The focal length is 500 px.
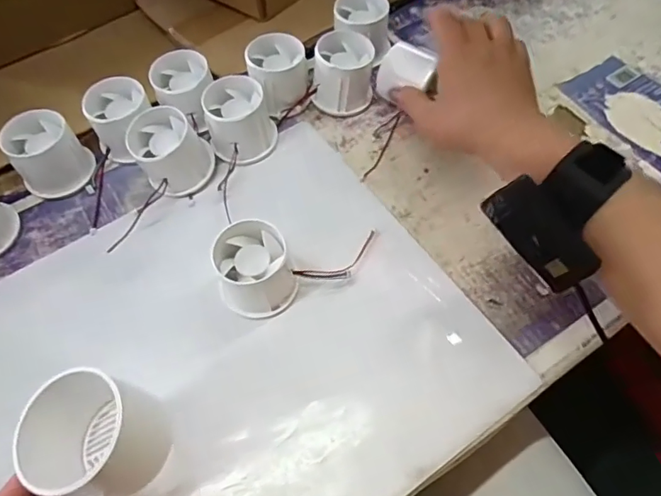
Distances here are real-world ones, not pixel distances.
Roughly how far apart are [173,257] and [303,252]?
0.099 meters

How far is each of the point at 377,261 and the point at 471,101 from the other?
5.27 inches

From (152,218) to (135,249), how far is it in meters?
0.033

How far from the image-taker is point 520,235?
29.4 cm

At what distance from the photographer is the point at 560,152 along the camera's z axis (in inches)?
12.18

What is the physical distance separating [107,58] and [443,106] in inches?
21.08

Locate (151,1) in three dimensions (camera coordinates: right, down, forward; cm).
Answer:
(-20.1, -27.7, 56.4)

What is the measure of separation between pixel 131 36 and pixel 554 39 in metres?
0.555

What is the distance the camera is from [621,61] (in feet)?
1.638

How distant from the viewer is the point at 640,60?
0.499m

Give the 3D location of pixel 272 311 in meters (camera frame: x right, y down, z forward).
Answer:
(-0.042, 0.045, 0.360)

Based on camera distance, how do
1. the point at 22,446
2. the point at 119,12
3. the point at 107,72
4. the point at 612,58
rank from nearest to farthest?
the point at 22,446, the point at 612,58, the point at 119,12, the point at 107,72

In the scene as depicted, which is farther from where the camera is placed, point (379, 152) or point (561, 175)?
point (379, 152)

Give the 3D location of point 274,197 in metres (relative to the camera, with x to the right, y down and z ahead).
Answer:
(-0.046, -0.042, 0.413)

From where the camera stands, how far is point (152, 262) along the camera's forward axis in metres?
0.377

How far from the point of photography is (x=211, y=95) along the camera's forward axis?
1.372ft

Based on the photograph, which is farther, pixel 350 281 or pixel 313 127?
pixel 313 127

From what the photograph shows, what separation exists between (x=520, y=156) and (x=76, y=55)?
1.997 ft

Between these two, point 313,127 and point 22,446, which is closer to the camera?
point 22,446

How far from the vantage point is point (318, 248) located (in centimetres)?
38.6

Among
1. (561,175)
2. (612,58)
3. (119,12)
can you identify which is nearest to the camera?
(561,175)

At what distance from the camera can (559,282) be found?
29.5 centimetres

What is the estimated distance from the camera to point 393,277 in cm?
38.2
